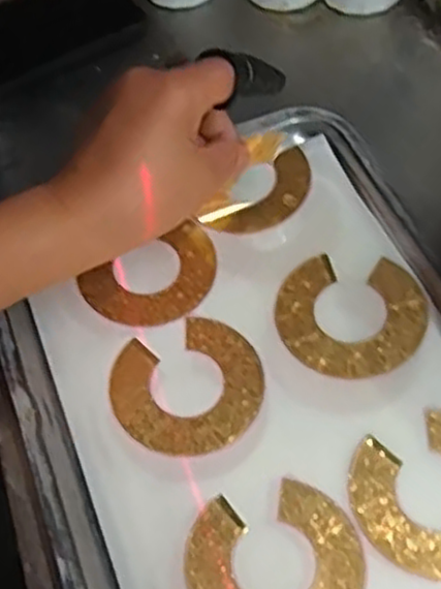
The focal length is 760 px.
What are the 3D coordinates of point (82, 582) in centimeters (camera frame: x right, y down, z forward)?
(-6.5, 13.6, 35.1)

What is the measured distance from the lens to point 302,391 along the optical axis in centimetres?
41.5

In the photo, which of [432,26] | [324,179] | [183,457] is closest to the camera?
[183,457]

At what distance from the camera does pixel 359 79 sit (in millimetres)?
578

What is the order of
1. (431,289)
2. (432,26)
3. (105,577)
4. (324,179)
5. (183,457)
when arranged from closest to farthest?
(105,577) < (183,457) < (431,289) < (324,179) < (432,26)

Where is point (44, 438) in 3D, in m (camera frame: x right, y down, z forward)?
(-0.092, 0.076, 0.391)

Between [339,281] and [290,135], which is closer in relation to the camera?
[339,281]

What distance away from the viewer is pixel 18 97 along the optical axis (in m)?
0.55

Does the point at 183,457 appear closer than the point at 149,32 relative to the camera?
Yes

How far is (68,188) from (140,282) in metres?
0.11

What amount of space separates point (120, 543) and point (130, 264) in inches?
6.71

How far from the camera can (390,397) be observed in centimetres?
40.8

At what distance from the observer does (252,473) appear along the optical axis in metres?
0.39

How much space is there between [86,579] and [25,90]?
35.6 cm

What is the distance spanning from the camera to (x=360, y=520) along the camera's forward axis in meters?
0.37

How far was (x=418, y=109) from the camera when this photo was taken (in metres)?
0.56

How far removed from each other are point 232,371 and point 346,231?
116 mm

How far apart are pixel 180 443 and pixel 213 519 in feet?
0.15

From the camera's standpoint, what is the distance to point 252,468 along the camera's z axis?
1.282 feet

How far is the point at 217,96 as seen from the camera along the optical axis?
383 millimetres

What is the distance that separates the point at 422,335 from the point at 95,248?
189mm

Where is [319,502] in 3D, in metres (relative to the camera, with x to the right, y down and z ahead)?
(0.050, 0.105, 0.380)
